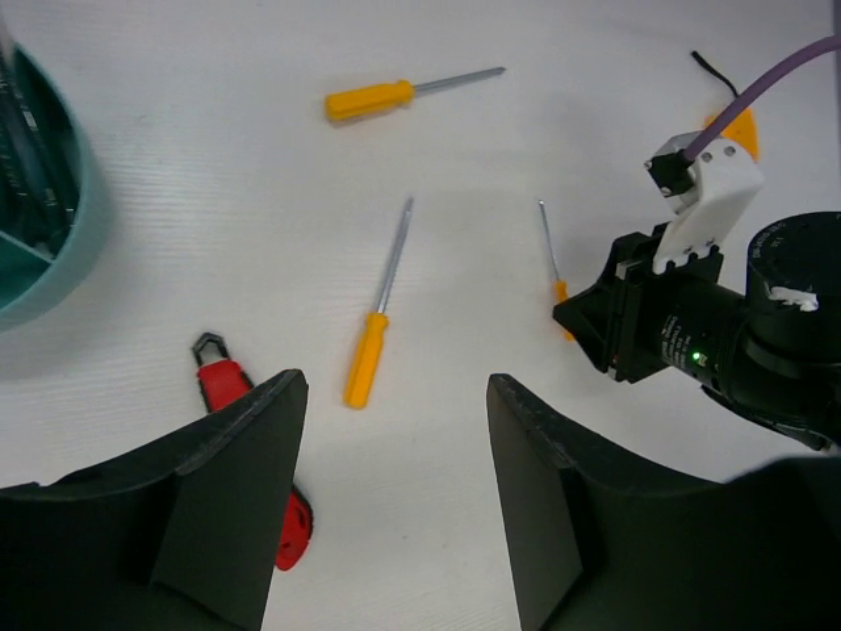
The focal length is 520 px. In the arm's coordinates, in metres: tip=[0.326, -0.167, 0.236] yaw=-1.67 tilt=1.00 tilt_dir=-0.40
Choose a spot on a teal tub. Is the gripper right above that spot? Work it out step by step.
Teal tub: at (40, 224)
Going straight down, the gripper lands at: (272, 364)
Gap right in the picture: about -0.119 m
Gap up in the picture: about 0.068 m
Picture right, in the arm's axes = (cos(yaw), sin(yaw)) = (cos(-1.67), sin(-1.67)) = (-0.099, -0.995)
Picture up, in the arm's axes = (-sin(yaw), cos(yaw)) = (0.995, -0.099)
Move = gap right * picture right + gap up * picture up = -0.119 * (-0.099, -0.995) + 0.068 * (0.995, -0.099) = (0.079, 0.112) m
New position = tip + move = (0.326, -0.167) + (0.079, 0.112) = (0.405, -0.055) m
Distance to move = sqrt(0.079^2 + 0.112^2) = 0.137 m
Lined up (within 0.02 m)? 0.137 >= 0.02, so no
